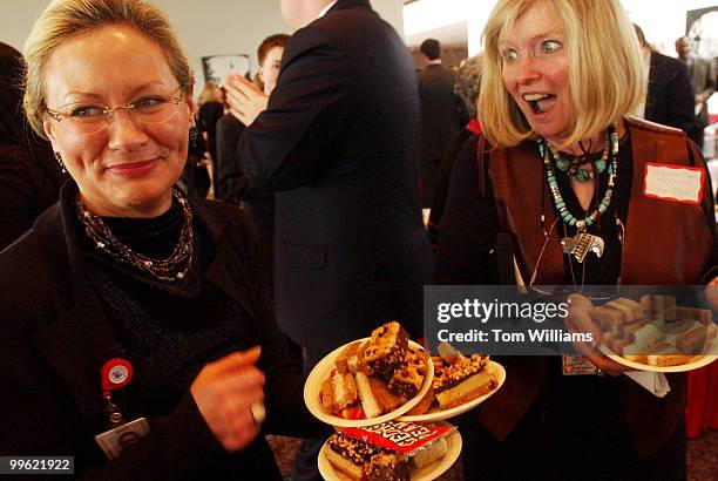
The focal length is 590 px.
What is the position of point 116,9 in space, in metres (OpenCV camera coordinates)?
(-0.31, -0.29, 0.75)

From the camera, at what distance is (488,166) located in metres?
1.09

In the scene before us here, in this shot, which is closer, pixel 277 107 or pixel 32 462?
pixel 32 462

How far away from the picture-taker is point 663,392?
37.0 inches

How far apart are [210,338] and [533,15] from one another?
0.73 meters

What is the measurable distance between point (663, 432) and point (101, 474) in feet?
3.06

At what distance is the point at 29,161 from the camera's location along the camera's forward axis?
1392 mm

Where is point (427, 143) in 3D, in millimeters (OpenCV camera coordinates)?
(422, -595, 3641)

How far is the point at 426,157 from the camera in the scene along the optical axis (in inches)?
145

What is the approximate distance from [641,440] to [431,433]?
510 millimetres

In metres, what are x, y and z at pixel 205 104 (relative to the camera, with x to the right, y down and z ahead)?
(-0.91, -0.80, 3.51)

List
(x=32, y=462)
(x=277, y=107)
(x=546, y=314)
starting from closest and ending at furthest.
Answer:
(x=32, y=462) → (x=546, y=314) → (x=277, y=107)

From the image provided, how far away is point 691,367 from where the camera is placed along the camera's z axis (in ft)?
2.81

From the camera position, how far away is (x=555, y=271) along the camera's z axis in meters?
1.01

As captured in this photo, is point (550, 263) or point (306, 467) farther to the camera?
point (306, 467)

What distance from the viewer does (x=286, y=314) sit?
1719 mm

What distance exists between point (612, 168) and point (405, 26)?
0.62 metres

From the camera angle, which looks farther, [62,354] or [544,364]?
[544,364]

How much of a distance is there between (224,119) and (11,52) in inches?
40.9

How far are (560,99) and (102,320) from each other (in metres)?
0.80

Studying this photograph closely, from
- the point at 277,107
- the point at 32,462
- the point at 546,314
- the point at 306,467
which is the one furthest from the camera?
the point at 306,467

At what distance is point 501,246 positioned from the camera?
1.04 meters

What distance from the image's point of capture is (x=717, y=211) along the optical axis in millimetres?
1380
